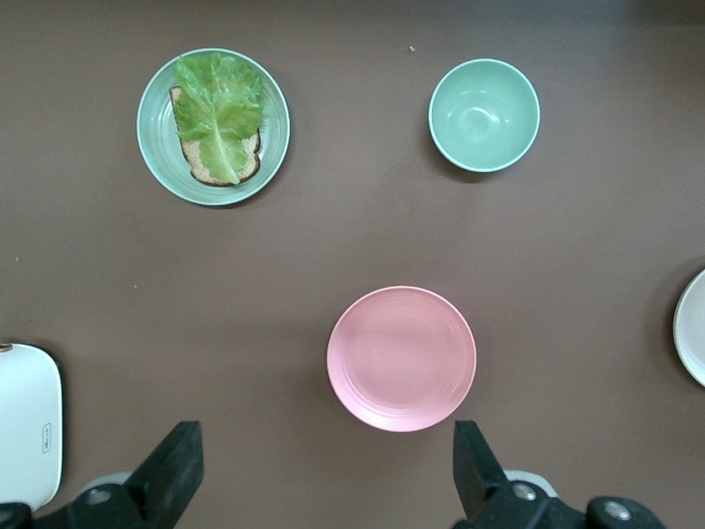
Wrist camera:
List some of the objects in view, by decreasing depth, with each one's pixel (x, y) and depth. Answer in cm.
- pink plate: [400, 358], 59.0 cm
- green bowl: [159, 143], 56.7 cm
- bread slice: [191, 150], 55.9 cm
- green bowl: [484, 114], 55.5 cm
- green lettuce leaf: [218, 106], 54.2 cm

